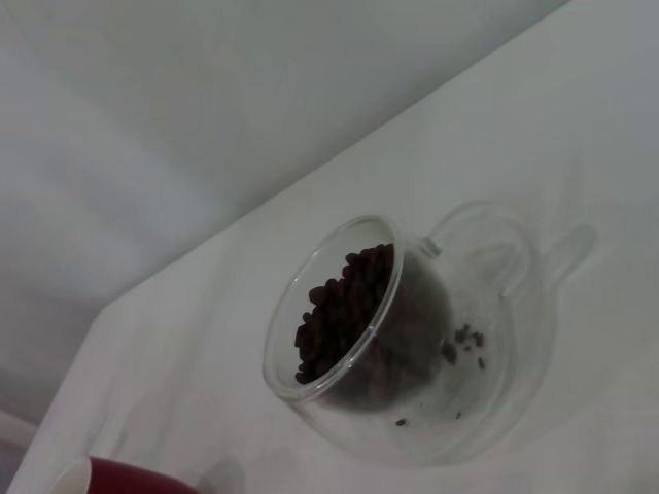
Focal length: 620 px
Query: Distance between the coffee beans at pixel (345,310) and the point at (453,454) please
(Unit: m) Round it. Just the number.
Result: 0.07
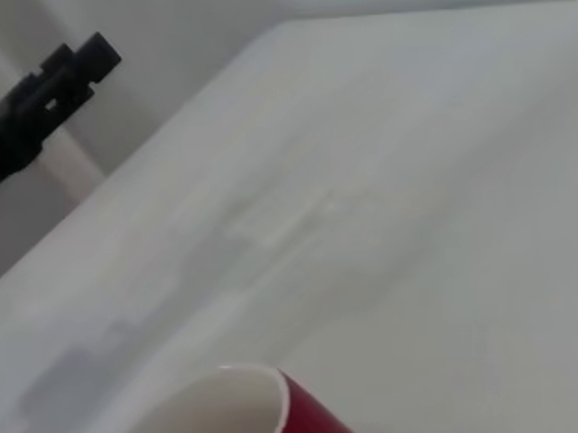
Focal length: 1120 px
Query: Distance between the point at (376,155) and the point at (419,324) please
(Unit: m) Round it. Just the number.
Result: 0.16
